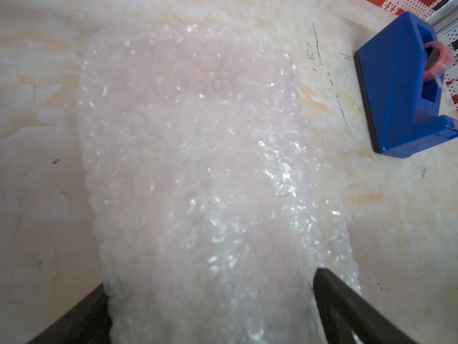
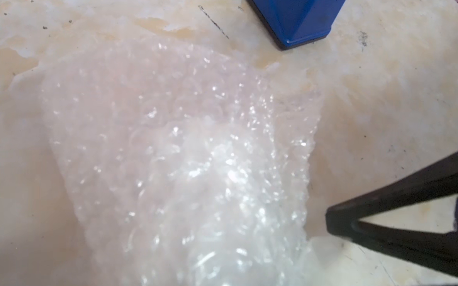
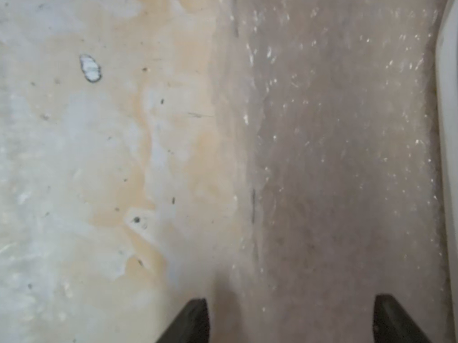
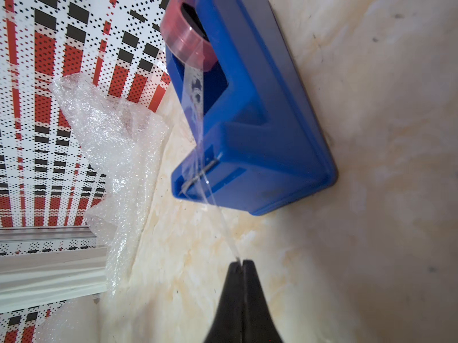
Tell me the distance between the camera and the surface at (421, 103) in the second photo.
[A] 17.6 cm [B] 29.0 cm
[B]
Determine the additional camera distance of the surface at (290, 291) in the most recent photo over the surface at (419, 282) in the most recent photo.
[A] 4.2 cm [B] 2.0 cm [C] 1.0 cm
[A]
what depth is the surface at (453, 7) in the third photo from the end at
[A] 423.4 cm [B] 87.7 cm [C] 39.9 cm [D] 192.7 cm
[C]
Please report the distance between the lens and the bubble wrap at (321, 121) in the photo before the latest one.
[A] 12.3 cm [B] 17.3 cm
[A]
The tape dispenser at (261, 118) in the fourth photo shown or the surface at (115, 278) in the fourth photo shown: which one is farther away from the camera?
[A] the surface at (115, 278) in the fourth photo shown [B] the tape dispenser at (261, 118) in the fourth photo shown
[A]
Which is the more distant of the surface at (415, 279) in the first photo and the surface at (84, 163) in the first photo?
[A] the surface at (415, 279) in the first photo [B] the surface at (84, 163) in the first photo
[A]
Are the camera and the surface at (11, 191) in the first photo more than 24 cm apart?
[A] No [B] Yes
[A]
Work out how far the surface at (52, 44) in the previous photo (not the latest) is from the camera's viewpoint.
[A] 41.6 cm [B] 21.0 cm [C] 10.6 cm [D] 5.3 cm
[C]
